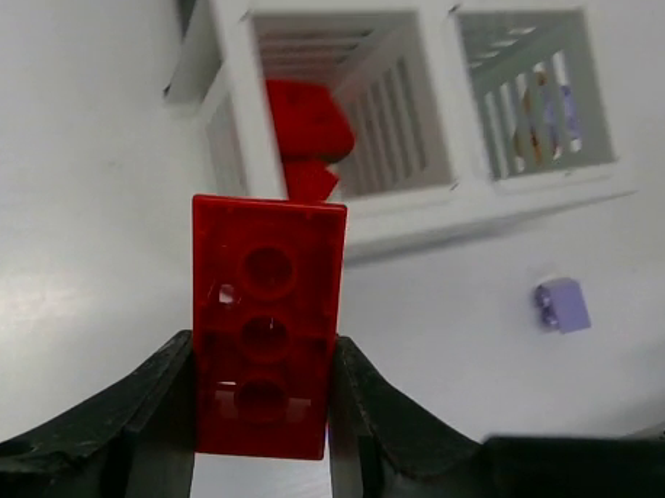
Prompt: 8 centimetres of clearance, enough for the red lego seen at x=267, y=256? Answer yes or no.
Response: Yes.

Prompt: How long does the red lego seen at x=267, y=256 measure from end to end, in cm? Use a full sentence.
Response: Tip to tip, the red lego seen at x=267, y=256 measures about 6.4 centimetres.

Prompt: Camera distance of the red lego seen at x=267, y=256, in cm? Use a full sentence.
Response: The red lego seen at x=267, y=256 sits 13.6 centimetres from the camera.

